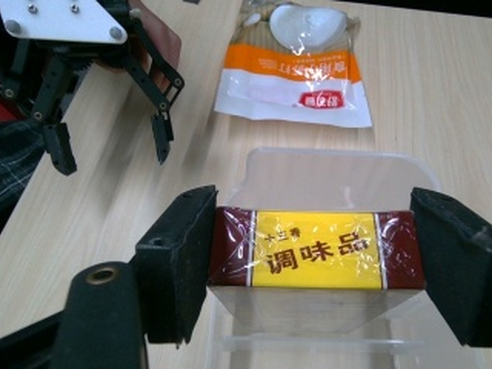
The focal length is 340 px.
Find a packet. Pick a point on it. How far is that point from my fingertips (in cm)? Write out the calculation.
Where the fingertips would meet: at (305, 204), depth ≈ 11.2 cm
Packet: at (289, 74), depth ≈ 36.1 cm
Forward = object depth - fingertip depth = 36.1 - 11.2 = 24.9 cm
Right of the fingertips ≈ 0.2 cm
Down from the fingertips ≈ -12.5 cm
Straight-line distance = sqrt(forward^2 + right^2 + down^2) = sqrt(24.9^2 + 0.2^2 + (-12.5)^2) = 27.9 cm
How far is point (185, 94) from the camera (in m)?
0.36
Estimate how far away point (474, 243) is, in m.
0.07
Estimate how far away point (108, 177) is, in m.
0.31
